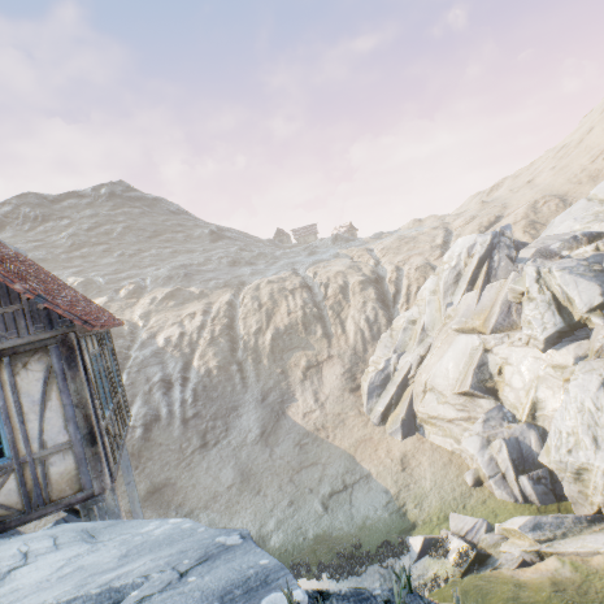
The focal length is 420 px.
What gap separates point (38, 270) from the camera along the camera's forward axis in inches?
454

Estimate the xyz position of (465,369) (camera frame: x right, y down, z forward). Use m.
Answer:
(10.16, 4.13, 25.78)

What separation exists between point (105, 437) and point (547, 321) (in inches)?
871

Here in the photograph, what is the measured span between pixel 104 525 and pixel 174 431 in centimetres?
2639

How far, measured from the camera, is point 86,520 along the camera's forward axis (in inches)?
362

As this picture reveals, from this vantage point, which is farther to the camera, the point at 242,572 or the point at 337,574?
the point at 337,574

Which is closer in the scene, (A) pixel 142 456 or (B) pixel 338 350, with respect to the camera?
(A) pixel 142 456

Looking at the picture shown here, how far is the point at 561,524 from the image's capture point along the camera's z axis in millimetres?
16421

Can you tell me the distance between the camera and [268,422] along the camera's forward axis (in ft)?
102

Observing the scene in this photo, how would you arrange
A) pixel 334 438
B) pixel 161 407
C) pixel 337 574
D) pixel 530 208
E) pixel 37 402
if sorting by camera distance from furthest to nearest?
pixel 530 208 → pixel 161 407 → pixel 334 438 → pixel 337 574 → pixel 37 402

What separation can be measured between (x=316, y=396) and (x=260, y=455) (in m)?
6.53

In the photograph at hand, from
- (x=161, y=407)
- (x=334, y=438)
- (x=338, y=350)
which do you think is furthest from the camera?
(x=338, y=350)

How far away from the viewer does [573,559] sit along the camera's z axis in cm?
1490

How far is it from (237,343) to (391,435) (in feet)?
65.9

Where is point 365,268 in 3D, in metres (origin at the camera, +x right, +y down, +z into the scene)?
(7.81, -4.20, 50.26)

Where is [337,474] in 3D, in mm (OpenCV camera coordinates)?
(2100, 10086, 25109)

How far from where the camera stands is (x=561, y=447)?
18037mm

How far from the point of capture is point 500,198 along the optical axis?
6030 centimetres

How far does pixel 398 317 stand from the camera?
124 ft

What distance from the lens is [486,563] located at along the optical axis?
16.6 m

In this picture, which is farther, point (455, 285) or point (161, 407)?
point (161, 407)

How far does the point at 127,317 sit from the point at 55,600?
51.0 meters

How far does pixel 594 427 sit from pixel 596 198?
23.8m
